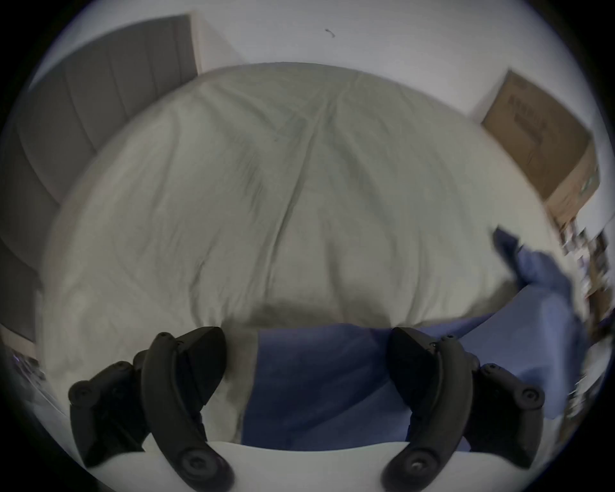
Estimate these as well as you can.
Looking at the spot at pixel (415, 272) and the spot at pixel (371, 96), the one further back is the spot at pixel (371, 96).
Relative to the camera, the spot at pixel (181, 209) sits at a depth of eleven centimetres.
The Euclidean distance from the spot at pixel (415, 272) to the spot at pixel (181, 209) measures seventeen centimetres.
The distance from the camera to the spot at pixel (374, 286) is ten centimetres.
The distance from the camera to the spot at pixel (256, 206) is twelve centimetres.
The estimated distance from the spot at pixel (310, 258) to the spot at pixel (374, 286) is four centimetres.
